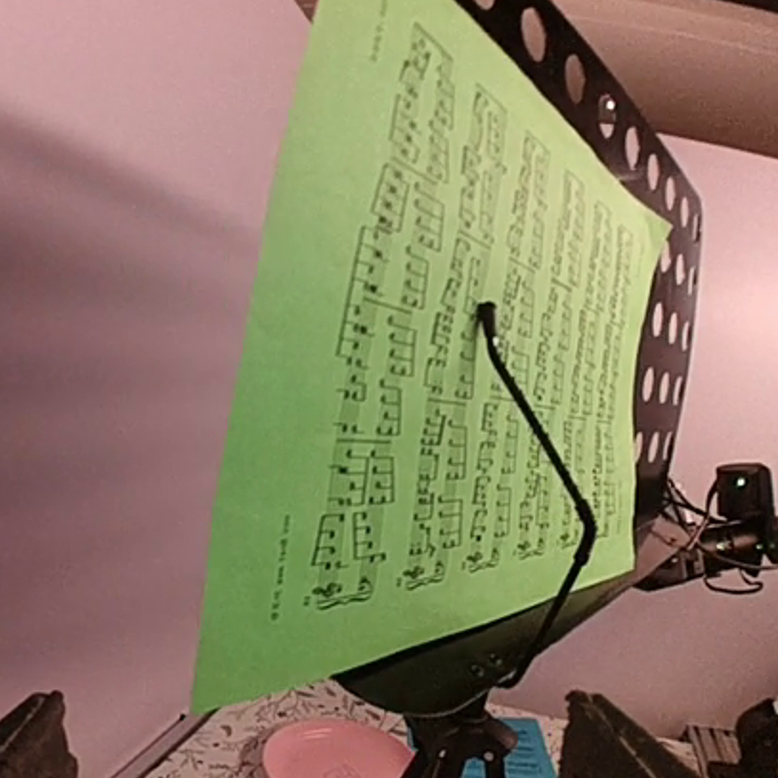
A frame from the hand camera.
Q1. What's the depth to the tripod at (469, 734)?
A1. Around 36.4 centimeters

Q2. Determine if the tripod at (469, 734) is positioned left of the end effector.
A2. Nope

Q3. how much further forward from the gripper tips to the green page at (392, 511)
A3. Around 9.6 centimeters

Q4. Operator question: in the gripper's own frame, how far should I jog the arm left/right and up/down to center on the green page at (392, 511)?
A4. 2.3 centimeters to the right and 2.3 centimeters down

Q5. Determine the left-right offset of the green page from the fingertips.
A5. 2.3 centimeters to the right

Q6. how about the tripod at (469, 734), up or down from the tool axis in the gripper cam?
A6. Down

